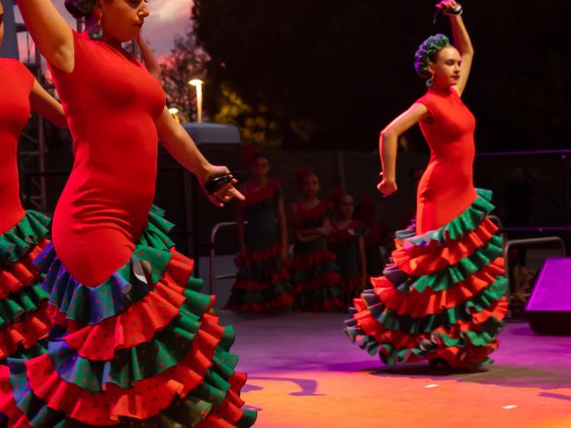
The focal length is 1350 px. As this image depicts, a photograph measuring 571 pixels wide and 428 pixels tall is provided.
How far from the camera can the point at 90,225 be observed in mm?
4023

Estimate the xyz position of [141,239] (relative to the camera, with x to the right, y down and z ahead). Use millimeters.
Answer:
(-443, 79, 4142)

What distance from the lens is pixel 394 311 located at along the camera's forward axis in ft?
25.4

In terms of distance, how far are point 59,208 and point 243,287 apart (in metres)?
7.80

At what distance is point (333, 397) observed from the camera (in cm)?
680

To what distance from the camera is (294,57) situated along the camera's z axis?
91.8 feet

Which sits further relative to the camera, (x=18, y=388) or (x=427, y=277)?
(x=427, y=277)

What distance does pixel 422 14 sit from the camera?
1016 inches

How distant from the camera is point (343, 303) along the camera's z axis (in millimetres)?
11750

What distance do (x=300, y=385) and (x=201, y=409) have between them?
11.1 ft

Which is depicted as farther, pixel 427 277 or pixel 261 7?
pixel 261 7

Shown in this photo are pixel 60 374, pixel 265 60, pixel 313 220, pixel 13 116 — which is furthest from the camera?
pixel 265 60

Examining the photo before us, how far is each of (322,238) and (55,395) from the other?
790 centimetres

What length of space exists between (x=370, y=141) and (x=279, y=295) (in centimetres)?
1603

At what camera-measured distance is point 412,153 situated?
27.0 meters

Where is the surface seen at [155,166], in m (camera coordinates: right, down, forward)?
(-0.39, -0.14, 4.10)

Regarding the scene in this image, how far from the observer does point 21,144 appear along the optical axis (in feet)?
42.7

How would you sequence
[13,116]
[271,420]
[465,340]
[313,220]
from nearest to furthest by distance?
[13,116]
[271,420]
[465,340]
[313,220]

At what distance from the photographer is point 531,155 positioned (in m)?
10.1

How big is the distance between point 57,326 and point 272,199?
774 cm

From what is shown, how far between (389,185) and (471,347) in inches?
40.7

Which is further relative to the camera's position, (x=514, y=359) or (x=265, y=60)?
(x=265, y=60)

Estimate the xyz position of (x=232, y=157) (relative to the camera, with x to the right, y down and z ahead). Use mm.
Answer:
(-847, -910, 21648)
